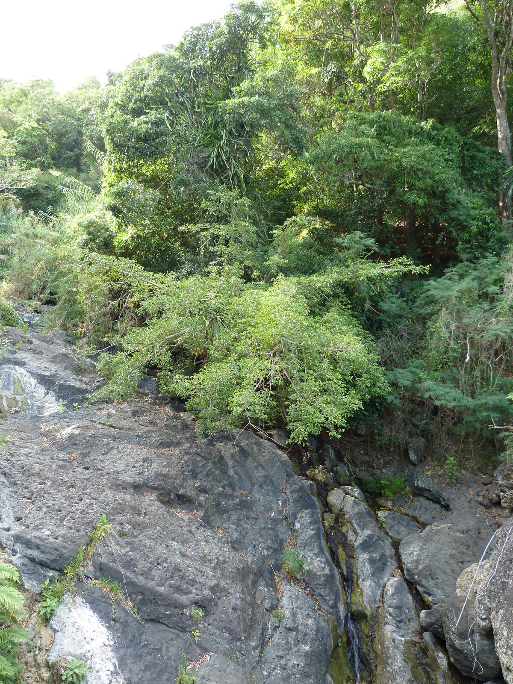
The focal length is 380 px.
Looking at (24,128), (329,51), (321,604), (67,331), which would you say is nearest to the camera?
(321,604)

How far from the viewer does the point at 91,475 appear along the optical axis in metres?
5.59

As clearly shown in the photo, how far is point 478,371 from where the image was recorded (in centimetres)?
802

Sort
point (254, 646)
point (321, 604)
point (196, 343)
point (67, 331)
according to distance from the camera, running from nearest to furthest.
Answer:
point (254, 646)
point (321, 604)
point (196, 343)
point (67, 331)

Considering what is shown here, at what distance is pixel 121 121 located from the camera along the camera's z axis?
30.1ft

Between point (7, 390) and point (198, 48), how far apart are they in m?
9.88

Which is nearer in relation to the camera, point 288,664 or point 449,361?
point 288,664

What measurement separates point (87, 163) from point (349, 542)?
85.8ft

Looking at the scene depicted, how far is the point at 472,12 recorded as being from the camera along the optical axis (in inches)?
409

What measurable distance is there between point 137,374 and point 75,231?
19.7 feet

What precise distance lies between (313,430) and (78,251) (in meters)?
6.68

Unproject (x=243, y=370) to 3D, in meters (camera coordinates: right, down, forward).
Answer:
(-0.21, 0.44, 5.90)

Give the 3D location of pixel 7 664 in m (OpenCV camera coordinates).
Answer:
(-2.03, 2.63, 3.07)

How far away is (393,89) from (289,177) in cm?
429

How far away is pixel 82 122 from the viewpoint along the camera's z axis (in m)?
25.7

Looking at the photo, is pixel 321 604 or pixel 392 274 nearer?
pixel 321 604

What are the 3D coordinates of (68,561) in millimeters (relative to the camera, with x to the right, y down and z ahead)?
(-2119, 2471, 4246)

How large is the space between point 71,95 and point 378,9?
25.4 meters

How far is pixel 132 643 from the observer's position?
4.06m

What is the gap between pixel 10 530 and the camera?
428 cm

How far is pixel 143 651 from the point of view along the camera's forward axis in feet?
13.3

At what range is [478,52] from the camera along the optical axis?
11.6 metres
